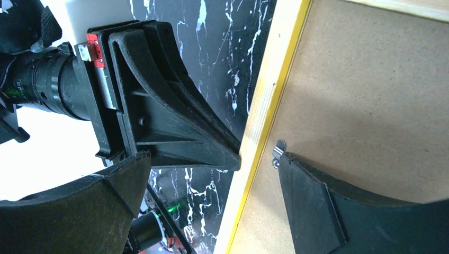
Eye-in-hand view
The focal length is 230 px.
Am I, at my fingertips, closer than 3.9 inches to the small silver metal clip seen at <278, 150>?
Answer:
Yep
